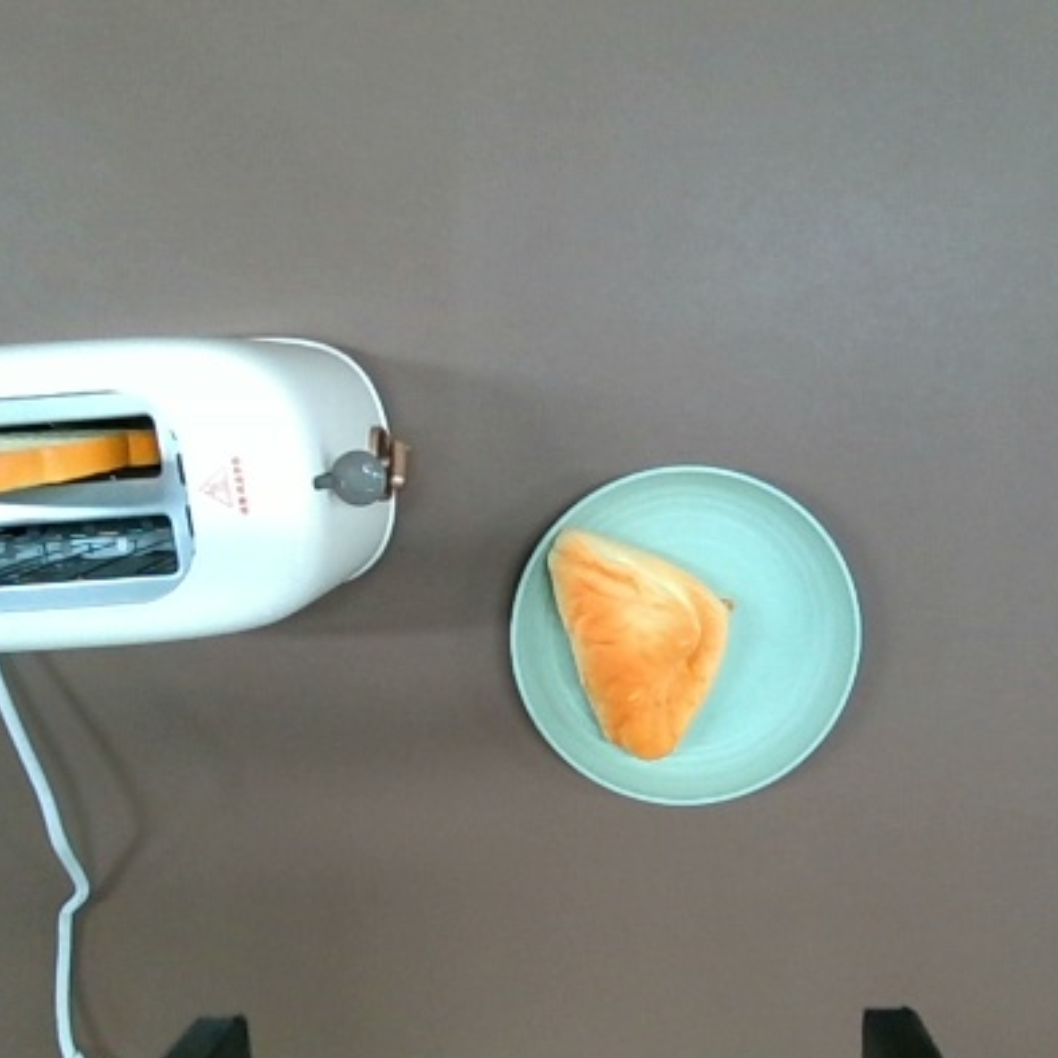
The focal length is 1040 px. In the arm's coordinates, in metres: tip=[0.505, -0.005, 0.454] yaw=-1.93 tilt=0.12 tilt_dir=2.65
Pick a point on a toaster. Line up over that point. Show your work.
Toaster: at (253, 503)
Spot straight below the gripper: (630, 547)
Gap right in the picture ≈ -0.155 m
Gap up in the picture ≈ 0.043 m
Picture right, in the arm's axes = (cos(yaw), sin(yaw)) = (cos(-1.93), sin(-1.93)) = (-0.352, -0.936)
Picture up, in the arm's axes = (-sin(yaw), cos(yaw)) = (0.936, -0.352)
Move = gap right × picture right + gap up × picture up = -0.155 × (-0.352, -0.936) + 0.043 × (0.936, -0.352) = (0.095, 0.130) m
New position = tip + move = (0.505, -0.005) + (0.095, 0.130) = (0.600, 0.125) m
Distance to move = √(0.095² + 0.130²) = 0.161 m
Lined up before moving (within 0.02 m)? 0.161 ≥ 0.02, so no
